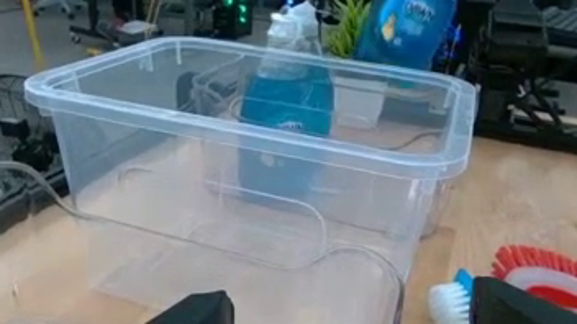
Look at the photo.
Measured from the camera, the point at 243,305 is 33.8 centimeters away.
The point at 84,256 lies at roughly 42.0 centimeters from the camera.
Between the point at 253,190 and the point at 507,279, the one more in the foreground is the point at 253,190.
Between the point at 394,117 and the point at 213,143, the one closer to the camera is the point at 213,143.
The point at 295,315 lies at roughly 32.5 centimeters from the camera.
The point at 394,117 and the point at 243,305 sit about 19.0 centimeters from each other.
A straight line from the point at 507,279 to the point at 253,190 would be 22.2 centimeters long.
